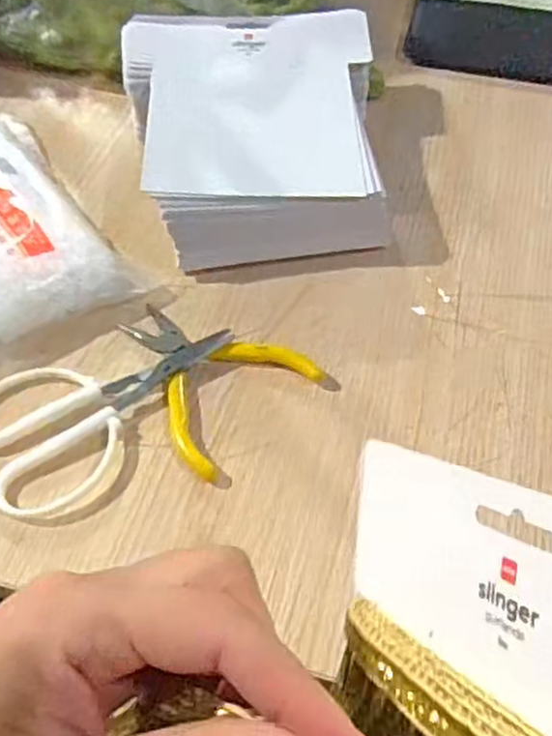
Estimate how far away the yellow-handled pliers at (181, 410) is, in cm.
39.7
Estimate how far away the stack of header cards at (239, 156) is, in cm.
47.7
